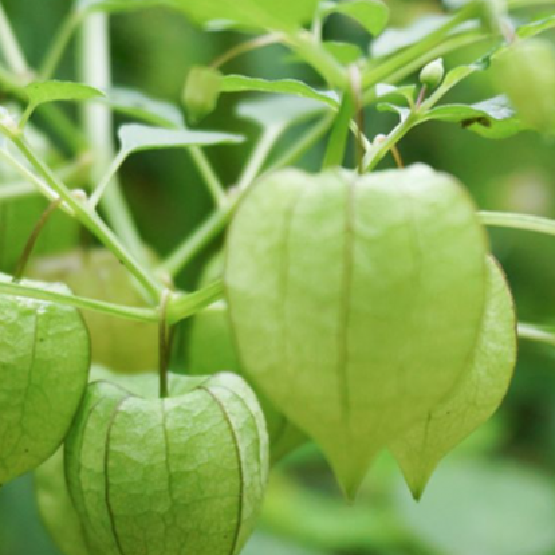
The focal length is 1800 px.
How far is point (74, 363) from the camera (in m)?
0.21
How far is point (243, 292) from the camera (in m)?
0.18
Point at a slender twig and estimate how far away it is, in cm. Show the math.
Position in the image: (34, 239)
Edges: (14, 280), (54, 200)
Size in pixels = √((54 − 14)² + (280 − 200)²) = 89 px
Physical size ≈ 1.1 cm
Distance from the camera = focal length × physical size ÷ size in pixels = 1800 × 1.1 ÷ 89 = 22.2 cm
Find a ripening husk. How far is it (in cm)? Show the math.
Position in the image: (357, 302)
Edges: (346, 492), (362, 176)
Size in pixels = √((362 − 346)² + (492 − 176)²) = 316 px
Physical size ≈ 3.2 cm
Distance from the camera = focal length × physical size ÷ size in pixels = 1800 × 3.2 ÷ 316 = 18.2 cm
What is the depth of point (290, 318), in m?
0.18
